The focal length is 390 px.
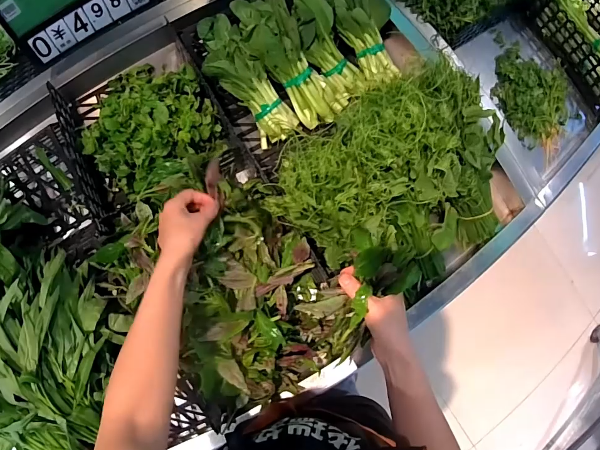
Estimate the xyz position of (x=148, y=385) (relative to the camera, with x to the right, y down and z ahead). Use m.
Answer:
(-0.154, 0.174, 0.361)

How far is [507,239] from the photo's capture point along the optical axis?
2.161 ft

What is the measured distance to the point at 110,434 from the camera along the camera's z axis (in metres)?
0.296

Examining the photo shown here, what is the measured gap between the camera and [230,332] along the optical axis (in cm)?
53.3

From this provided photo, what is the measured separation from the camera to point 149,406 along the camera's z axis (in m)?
0.346

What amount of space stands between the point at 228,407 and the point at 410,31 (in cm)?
79.7

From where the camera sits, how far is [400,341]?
430 millimetres

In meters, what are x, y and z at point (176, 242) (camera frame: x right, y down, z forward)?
(-0.149, 0.024, 0.451)

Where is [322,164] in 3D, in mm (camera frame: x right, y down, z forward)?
(31, -81, 518)

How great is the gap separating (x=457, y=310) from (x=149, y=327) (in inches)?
47.20

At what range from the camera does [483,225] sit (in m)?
0.671

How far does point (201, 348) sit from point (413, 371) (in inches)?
11.43

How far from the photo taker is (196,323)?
20.46 inches

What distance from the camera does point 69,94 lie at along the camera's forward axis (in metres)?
0.665

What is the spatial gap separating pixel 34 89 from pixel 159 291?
1.789 feet

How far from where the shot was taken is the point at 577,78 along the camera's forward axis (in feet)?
2.736

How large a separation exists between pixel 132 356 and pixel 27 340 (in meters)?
0.205

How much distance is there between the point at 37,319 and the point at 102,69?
1.676 feet
